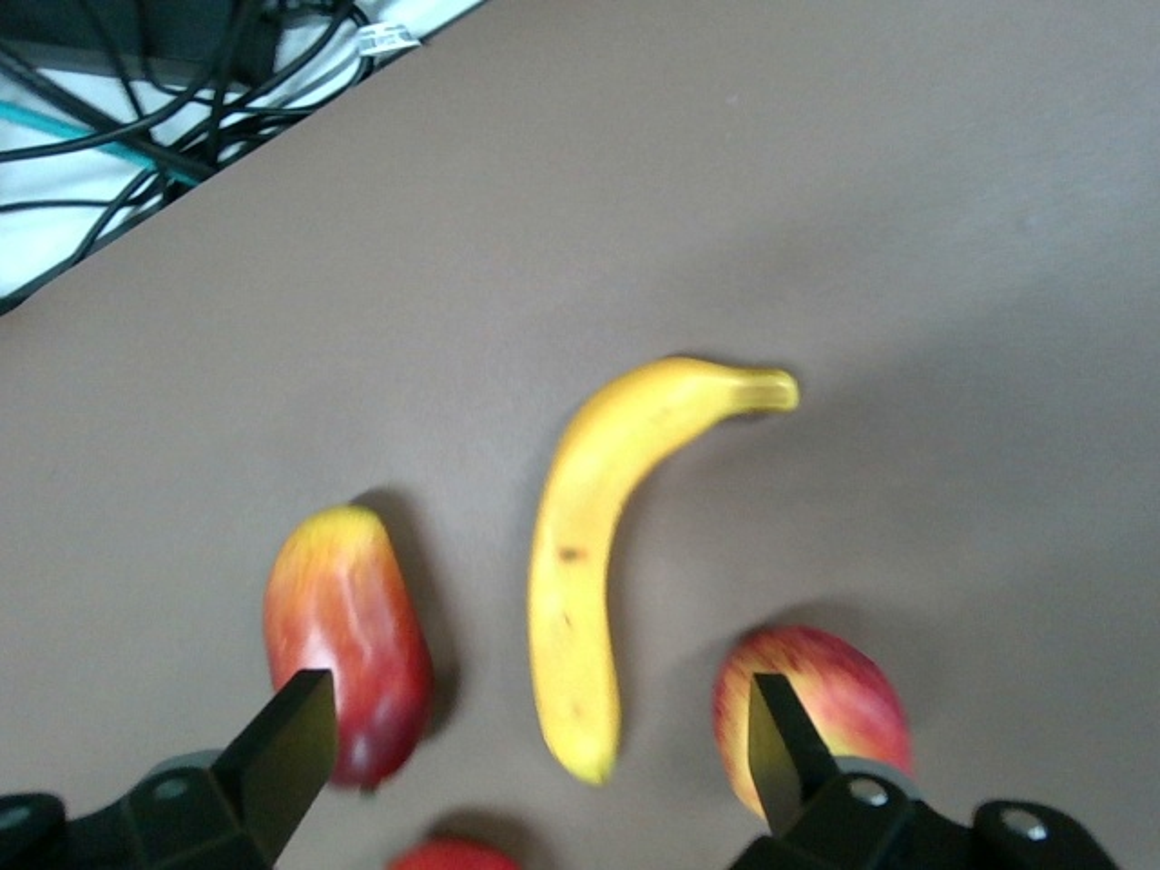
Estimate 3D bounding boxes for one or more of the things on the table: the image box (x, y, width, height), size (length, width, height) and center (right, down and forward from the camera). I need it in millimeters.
- yellow banana: [527, 357, 271, 428], [181, 75, 39], [15, 46, 291] mm

